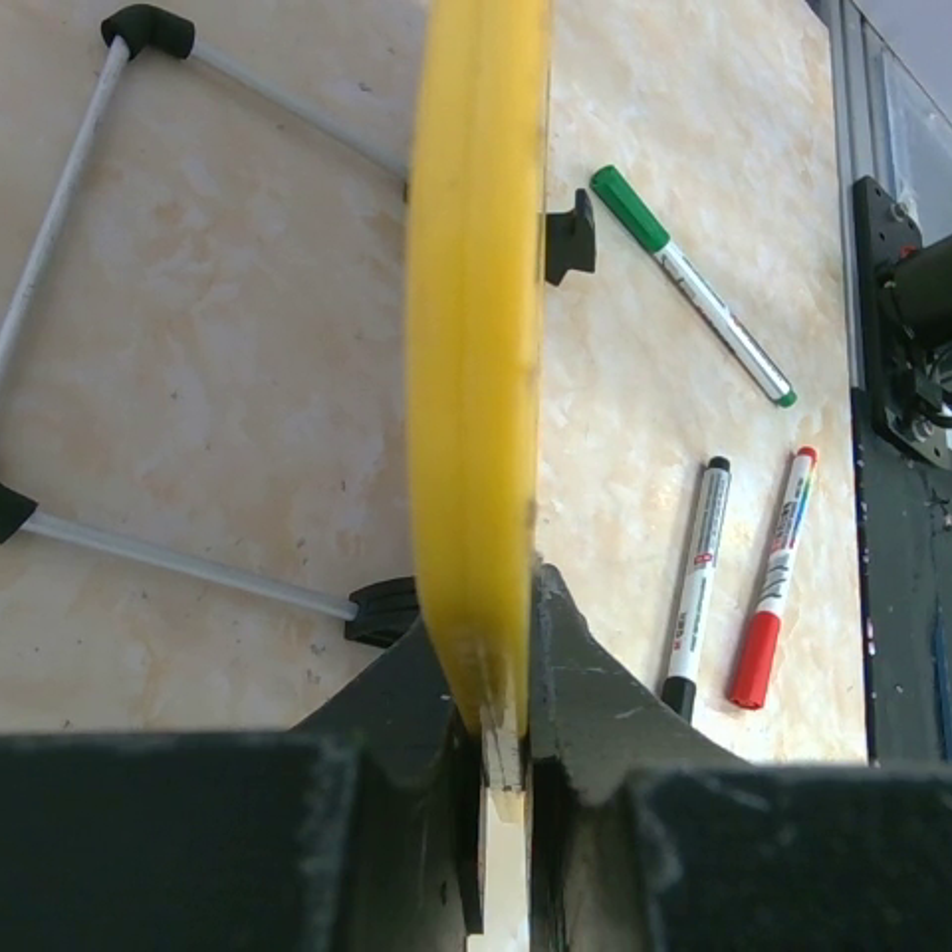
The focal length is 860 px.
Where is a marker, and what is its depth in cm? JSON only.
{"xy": [613, 189], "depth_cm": 36.1}
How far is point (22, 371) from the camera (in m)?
0.194
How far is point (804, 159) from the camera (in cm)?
52.2
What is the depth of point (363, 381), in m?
0.255
